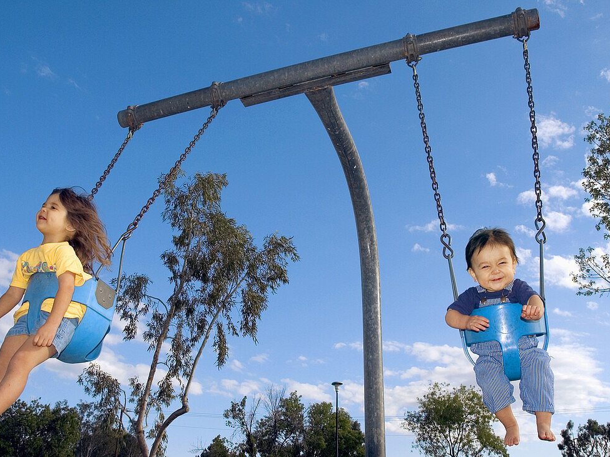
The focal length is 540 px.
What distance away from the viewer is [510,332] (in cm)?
289

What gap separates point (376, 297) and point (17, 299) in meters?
2.59

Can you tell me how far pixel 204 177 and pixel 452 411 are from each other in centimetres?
2243

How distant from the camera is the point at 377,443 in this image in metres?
3.94

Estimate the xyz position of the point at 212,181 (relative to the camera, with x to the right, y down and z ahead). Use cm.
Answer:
(-312, -158, 1825)

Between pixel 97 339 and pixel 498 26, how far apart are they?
3.50 m

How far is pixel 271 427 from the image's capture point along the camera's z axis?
29.5 meters

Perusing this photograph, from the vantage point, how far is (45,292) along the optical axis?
3.17 m

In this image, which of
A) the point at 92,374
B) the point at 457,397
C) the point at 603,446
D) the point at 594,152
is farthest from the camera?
the point at 603,446

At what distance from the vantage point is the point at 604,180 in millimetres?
11440

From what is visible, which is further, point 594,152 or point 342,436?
point 342,436

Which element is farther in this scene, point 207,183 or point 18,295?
point 207,183

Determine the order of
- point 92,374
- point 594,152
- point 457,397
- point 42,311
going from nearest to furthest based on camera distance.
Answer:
point 42,311 → point 594,152 → point 92,374 → point 457,397

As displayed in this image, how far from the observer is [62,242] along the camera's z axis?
3.49m

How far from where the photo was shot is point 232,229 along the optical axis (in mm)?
17972

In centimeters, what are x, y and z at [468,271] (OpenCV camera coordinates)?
(102, 27, 339)

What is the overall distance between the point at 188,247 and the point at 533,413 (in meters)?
15.8

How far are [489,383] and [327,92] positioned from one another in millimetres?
2540

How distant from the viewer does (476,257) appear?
329 centimetres

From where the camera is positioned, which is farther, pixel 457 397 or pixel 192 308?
pixel 457 397

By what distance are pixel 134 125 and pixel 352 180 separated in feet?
6.81

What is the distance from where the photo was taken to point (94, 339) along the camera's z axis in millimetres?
3245

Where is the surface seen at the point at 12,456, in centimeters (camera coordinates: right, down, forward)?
(-2092, 1631, 3864)
